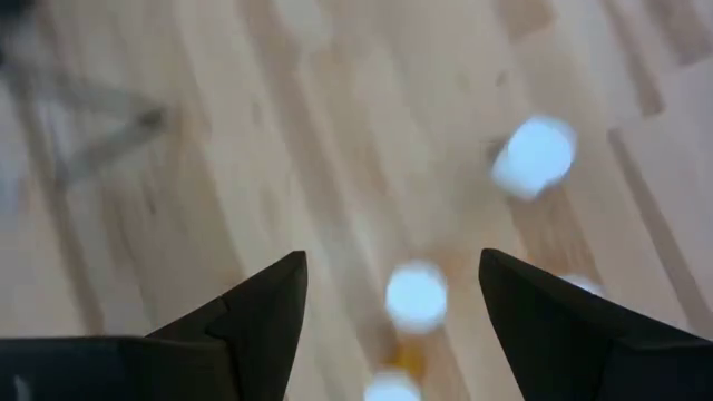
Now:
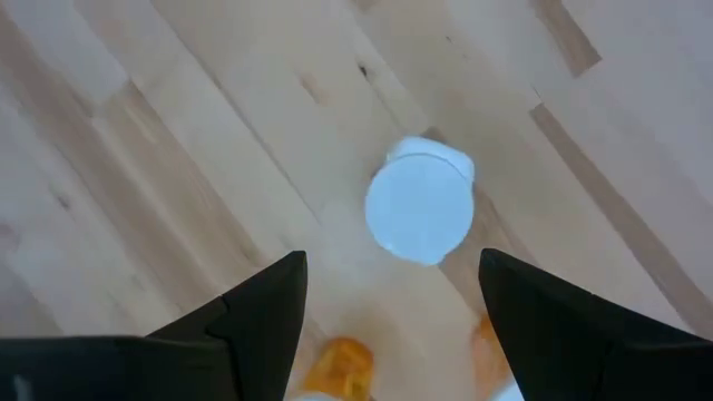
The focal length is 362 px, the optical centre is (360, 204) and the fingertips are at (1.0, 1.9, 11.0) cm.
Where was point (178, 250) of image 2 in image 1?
[330, 169]
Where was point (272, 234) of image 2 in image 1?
[400, 173]
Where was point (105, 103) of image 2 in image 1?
[310, 53]
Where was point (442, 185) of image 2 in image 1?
[550, 146]
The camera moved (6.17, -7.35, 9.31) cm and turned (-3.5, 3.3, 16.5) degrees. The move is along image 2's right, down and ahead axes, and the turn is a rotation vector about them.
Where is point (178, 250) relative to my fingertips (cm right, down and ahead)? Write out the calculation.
Same point in image 1: (330, 169)
Lens distortion: small
With the camera's turn undone = (330, 169) rotated by (3.5, -3.3, -16.5) degrees = (297, 160)
Parallax in x = 297 - 178 = 119 px
Pixels from centre = 297 - 360 = -63 px
Depth = (focal length * move right - pixels from centre * move ahead) / parallax = (362 * 6.17 - (-63) * 9.31) / 119 = (2233.54 - (-586.53)) / 119 = 2820.07 / 119 = 23.7 cm
Right of the camera = (x - centre x) * depth / focal length = (178 - 360) * 23.7 / 362 = -11.9 cm
Down from the camera = (y - centre y) * depth / focal length = (250 - 204) * 23.7 / 362 = 3.0 cm
From the fingertips = (right, down, depth) - fingertips = (-11.9, 3.0, 23.7) - (1.0, 1.9, 11.0) = (-12.9, 1.1, 12.7) cm
Between the fingers? no
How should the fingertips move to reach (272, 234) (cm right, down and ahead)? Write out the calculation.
Same point in image 1: (400, 173)
Lens distortion: small
With the camera's turn undone = (400, 173) rotated by (3.5, -3.3, -16.5) degrees = (366, 144)
Parallax in x = 366 - 272 = 94 px
Pixels from centre = 366 - 360 = 6 px
Depth = (focal length * move right - pixels from centre * move ahead) / parallax = (362 * 6.17 - 6 * 9.31) / 94 = (2233.54 - 55.86) / 94 = 2177.68 / 94 = 23.2 cm
Right of the camera = (x - centre x) * depth / focal length = (272 - 360) * 23.2 / 362 = -5.6 cm
Down from the camera = (y - centre y) * depth / focal length = (234 - 204) * 23.2 / 362 = 1.9 cm
From the fingertips = (right, down, depth) - fingertips = (-5.6, 1.9, 23.2) - (1.0, 1.9, 11.0) = (-6.6, 0.0, 12.2) cm
Between the fingers? no
